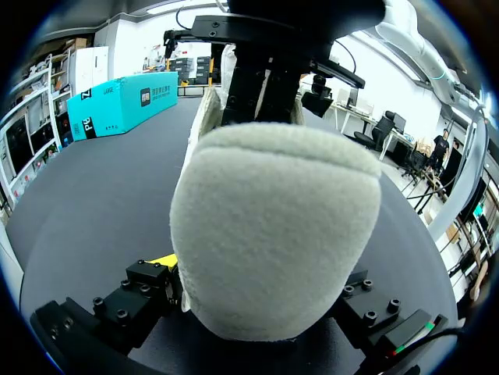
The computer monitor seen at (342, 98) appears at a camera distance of 255.6cm.
